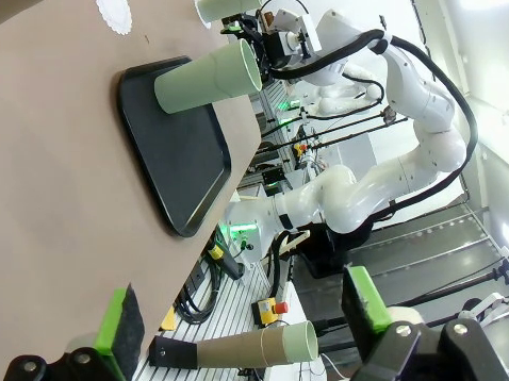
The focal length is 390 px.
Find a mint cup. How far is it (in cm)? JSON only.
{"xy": [227, 72], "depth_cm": 54.5}
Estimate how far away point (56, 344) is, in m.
0.268
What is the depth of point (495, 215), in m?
3.429
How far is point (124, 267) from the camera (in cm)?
39.8
